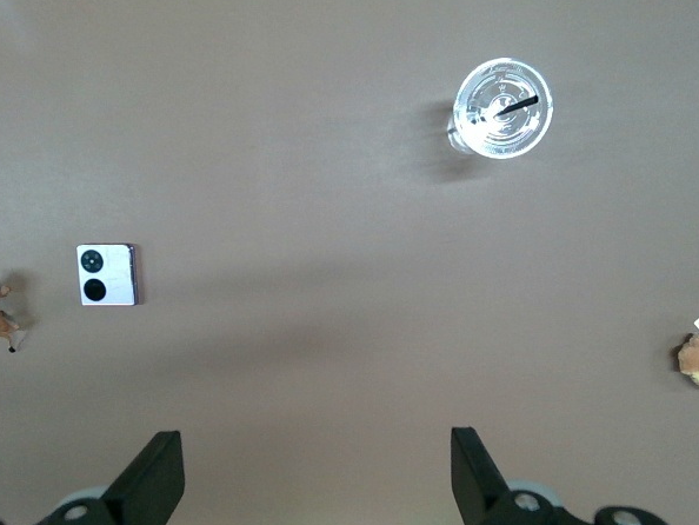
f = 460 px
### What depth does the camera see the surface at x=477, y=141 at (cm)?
46.8 centimetres.

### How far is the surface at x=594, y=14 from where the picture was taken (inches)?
22.3 inches.

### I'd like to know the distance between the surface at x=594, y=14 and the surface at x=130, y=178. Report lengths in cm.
63.7 centimetres.

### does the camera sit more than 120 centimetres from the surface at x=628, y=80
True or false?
False.

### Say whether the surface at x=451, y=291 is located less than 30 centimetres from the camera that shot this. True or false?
False.

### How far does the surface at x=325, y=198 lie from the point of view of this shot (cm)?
61.3 centimetres.

